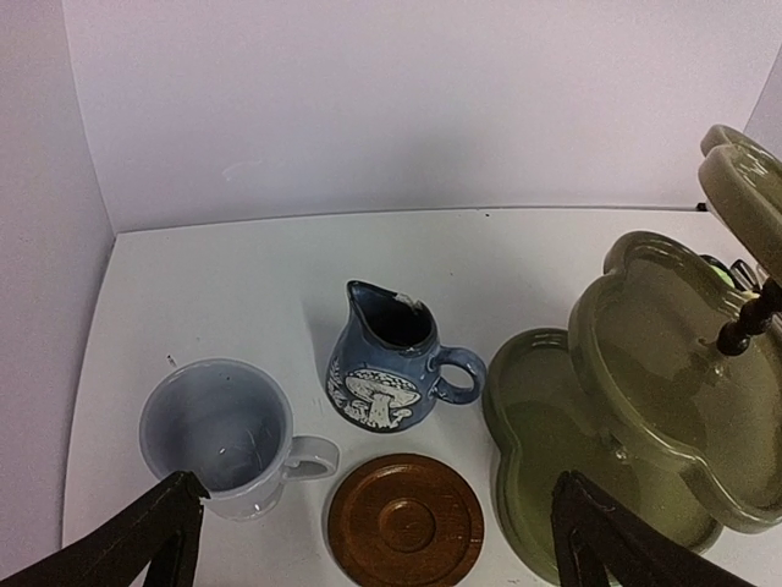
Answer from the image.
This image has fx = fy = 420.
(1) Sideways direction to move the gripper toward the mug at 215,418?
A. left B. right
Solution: A. left
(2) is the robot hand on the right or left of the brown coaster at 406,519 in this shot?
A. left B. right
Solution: A. left
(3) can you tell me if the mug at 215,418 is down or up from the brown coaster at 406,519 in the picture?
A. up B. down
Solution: A. up
